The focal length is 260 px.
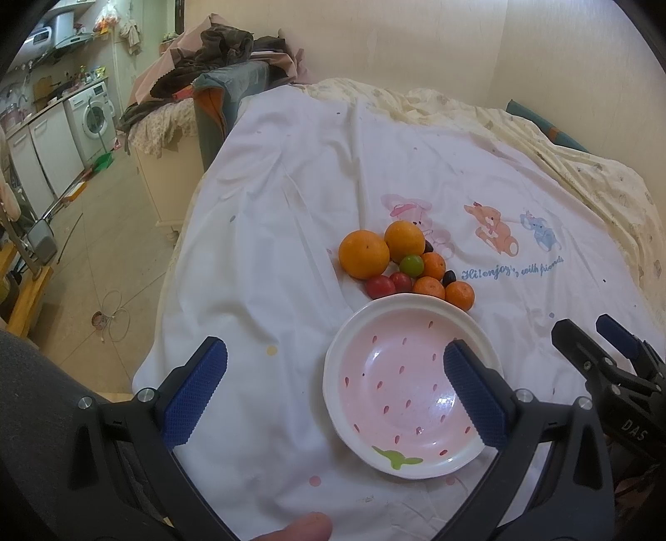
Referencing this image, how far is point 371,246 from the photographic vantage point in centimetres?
30.8

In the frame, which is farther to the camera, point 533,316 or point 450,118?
point 450,118

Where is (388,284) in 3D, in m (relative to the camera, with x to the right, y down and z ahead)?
(0.063, 0.021, 0.295)

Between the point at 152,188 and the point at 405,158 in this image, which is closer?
the point at 405,158

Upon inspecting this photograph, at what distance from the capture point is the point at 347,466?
170mm

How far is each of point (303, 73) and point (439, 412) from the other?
144.5 cm

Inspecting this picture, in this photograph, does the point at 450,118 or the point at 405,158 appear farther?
the point at 450,118

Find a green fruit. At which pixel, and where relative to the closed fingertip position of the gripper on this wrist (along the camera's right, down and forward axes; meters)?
[411,265], offset (0.098, -0.037, 0.185)

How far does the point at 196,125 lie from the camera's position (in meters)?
0.41

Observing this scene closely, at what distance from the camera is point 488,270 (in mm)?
351

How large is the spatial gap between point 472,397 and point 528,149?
1.12 metres

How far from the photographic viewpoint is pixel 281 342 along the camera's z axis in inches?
8.97

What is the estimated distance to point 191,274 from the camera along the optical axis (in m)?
0.28

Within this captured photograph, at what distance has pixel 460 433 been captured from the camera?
7.68 inches

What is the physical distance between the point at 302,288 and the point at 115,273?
1072mm

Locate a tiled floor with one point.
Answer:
(104, 250)

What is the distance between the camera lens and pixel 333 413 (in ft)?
0.62

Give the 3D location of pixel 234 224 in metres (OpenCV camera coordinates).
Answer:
(-0.127, -0.054, 0.303)

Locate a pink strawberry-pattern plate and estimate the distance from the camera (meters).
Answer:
[333,395], 0.206 meters

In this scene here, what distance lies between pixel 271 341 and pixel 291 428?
8.2 centimetres
